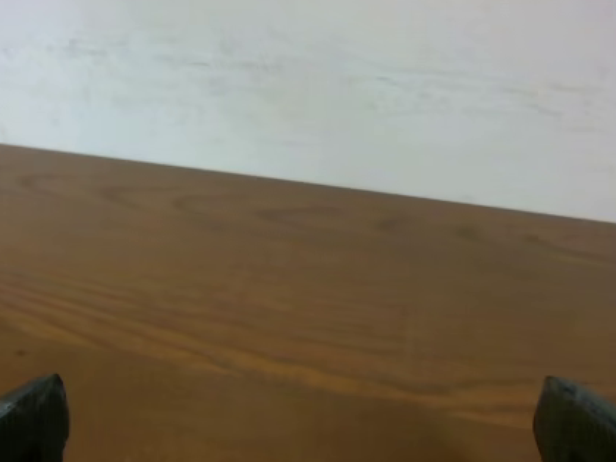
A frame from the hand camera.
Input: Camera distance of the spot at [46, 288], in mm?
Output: about 393 mm
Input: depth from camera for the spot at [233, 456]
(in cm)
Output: about 27.1 cm
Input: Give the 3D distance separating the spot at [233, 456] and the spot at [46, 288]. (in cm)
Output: about 23.0 cm
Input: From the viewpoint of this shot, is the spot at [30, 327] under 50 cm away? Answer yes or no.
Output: yes
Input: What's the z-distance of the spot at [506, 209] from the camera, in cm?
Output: about 59.4 cm
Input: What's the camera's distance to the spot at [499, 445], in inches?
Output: about 11.4 in
